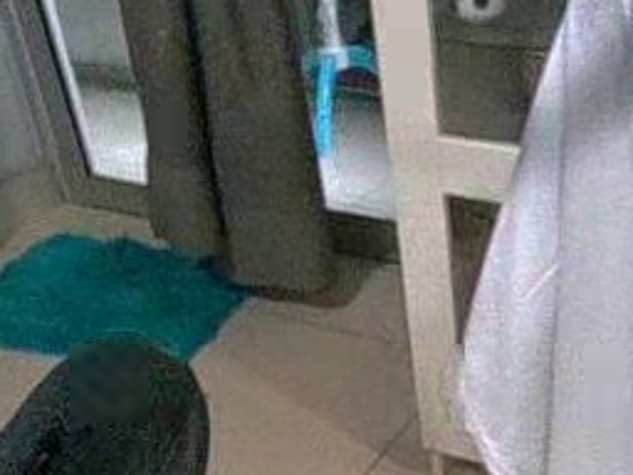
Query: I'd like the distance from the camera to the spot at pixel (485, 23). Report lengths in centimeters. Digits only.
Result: 92.6
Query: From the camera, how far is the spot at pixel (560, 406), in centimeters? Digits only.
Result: 45.1
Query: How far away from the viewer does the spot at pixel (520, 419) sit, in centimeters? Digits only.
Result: 49.2
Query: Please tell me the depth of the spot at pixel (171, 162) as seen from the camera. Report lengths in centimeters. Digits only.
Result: 144.9
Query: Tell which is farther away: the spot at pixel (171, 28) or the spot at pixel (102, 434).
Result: spot at pixel (171, 28)
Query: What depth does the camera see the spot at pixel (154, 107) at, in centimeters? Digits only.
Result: 142.5
